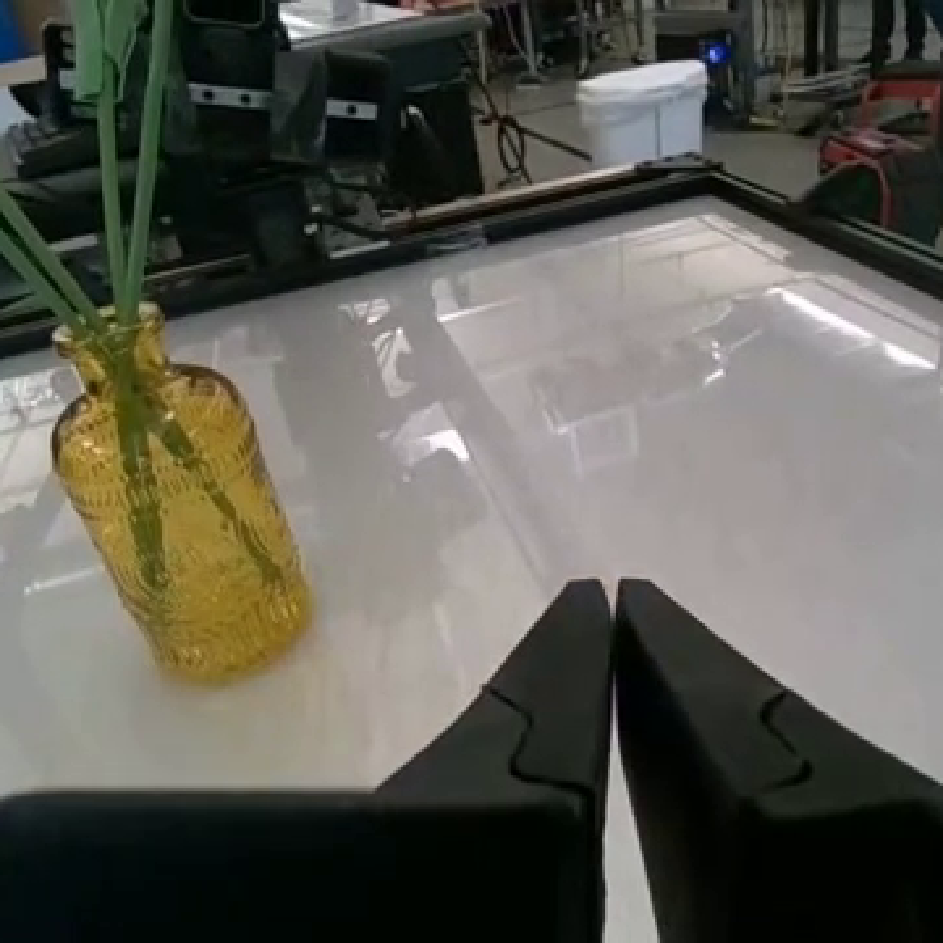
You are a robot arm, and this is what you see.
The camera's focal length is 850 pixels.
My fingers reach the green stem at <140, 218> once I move 13.2 cm to the left, 3.9 cm up and 17.5 cm forward.
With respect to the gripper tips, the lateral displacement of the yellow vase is 12.9 cm to the left.
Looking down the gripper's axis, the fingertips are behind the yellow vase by 16.3 cm.
